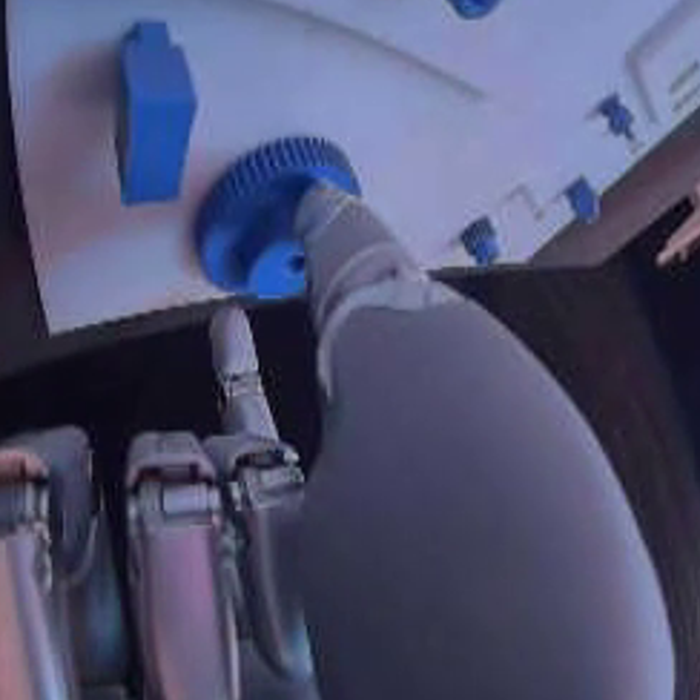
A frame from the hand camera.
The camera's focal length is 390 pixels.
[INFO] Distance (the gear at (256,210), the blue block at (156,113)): 0.059 m
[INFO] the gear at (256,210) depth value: 0.118 m
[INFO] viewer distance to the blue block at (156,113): 0.060 m
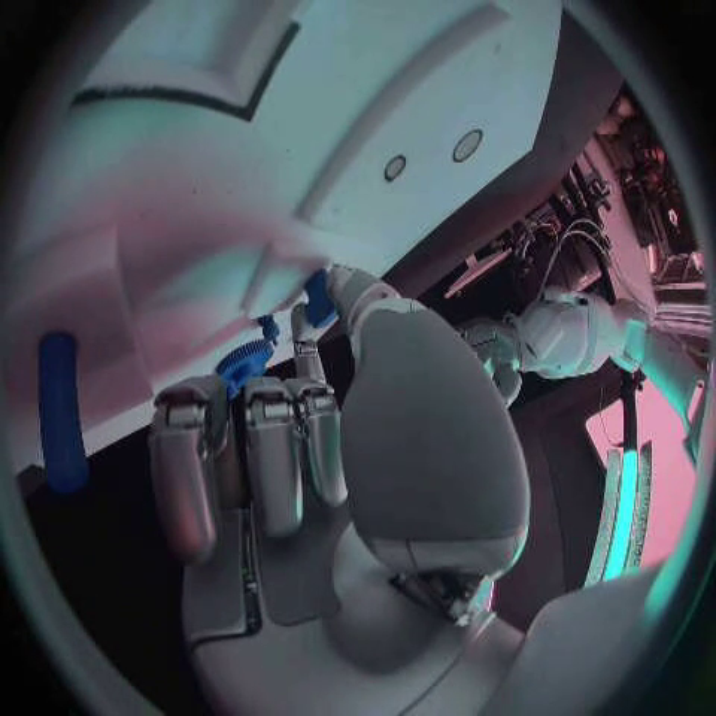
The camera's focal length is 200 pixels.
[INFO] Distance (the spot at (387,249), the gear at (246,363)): 0.153 m
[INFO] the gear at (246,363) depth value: 0.173 m
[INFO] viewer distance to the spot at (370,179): 0.078 m
